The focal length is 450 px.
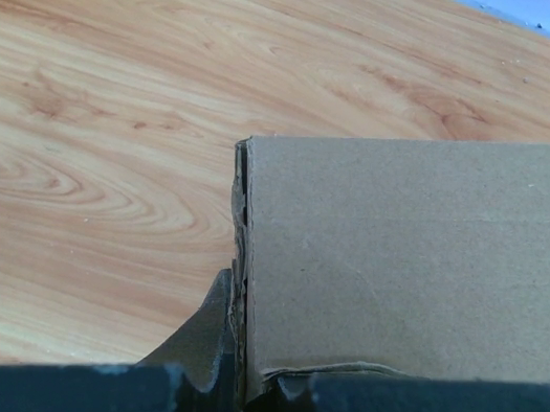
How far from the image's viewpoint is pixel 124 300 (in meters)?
0.295

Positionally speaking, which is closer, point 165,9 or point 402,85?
point 165,9

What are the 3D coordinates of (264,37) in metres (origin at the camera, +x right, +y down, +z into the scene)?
(-0.010, -0.150, 0.410)

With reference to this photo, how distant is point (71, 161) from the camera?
32.4 centimetres

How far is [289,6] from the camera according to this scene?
0.431m

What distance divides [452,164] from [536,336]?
3.9 cm

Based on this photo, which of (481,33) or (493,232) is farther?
(481,33)

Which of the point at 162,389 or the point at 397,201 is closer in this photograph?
the point at 162,389

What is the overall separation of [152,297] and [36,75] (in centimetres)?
19.7

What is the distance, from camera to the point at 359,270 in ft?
0.280

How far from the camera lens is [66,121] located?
1.099ft

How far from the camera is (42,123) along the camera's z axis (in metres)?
0.330

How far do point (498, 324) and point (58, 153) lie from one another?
31.8cm

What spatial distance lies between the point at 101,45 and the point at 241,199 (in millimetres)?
332

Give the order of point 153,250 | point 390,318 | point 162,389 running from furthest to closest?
point 153,250, point 390,318, point 162,389

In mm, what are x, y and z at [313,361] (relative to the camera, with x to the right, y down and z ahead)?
(7, 27, 77)

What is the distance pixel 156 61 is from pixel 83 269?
182mm

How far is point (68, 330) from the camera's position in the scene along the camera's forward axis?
0.917 ft

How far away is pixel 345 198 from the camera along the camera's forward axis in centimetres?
9.4

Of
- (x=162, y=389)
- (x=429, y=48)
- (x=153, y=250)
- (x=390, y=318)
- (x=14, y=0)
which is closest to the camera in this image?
(x=162, y=389)

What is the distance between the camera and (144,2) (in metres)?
0.395

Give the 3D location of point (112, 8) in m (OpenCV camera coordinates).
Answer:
(-0.138, -0.168, 0.384)
